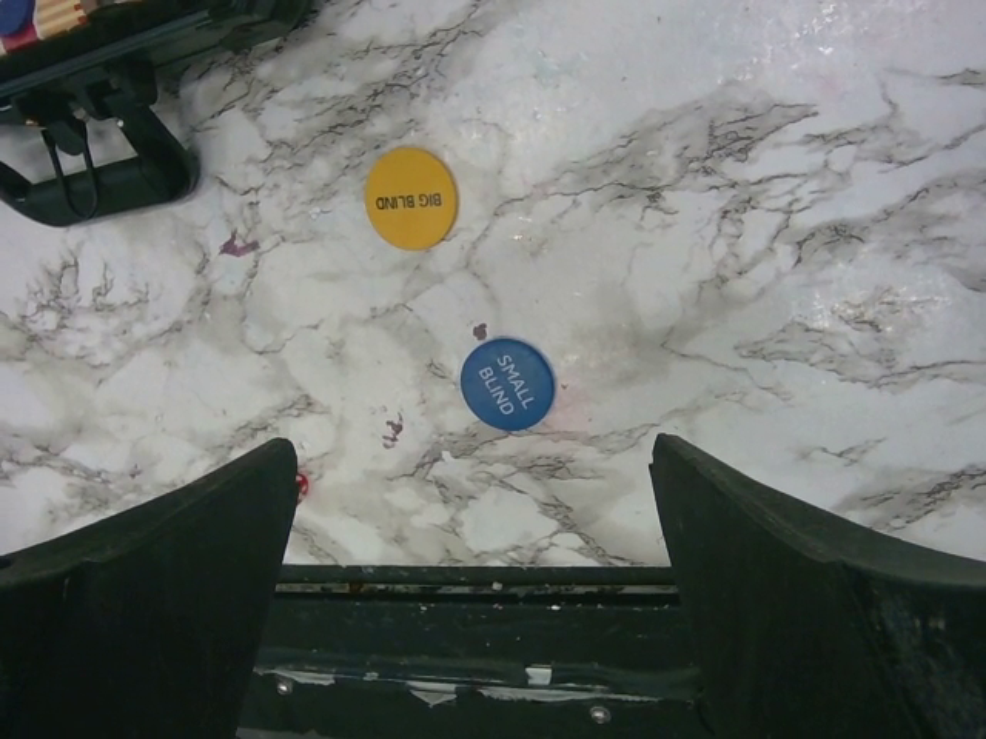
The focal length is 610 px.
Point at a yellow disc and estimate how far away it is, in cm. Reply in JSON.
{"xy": [412, 199], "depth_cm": 28.9}
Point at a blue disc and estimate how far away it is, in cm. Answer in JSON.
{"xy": [509, 377], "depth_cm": 30.6}
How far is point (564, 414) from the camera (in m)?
0.306
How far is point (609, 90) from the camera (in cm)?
25.0
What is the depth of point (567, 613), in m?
0.351
